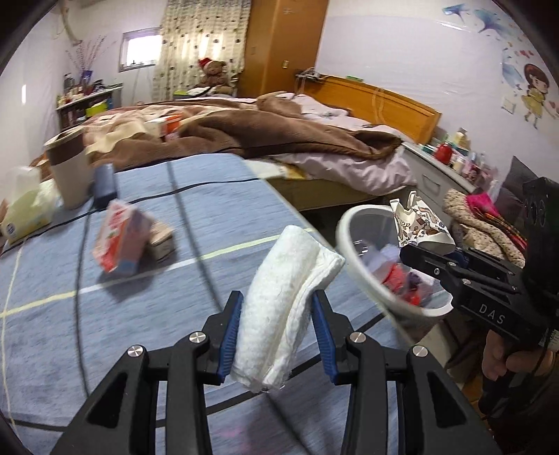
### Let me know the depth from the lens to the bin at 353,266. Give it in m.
0.253 meters

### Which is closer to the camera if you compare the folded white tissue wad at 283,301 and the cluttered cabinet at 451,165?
the folded white tissue wad

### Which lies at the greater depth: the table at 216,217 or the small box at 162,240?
the table

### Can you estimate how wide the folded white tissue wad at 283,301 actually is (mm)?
36 millimeters

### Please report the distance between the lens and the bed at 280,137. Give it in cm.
66.4 centimeters

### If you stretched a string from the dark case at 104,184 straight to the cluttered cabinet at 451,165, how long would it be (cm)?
118.6 centimeters

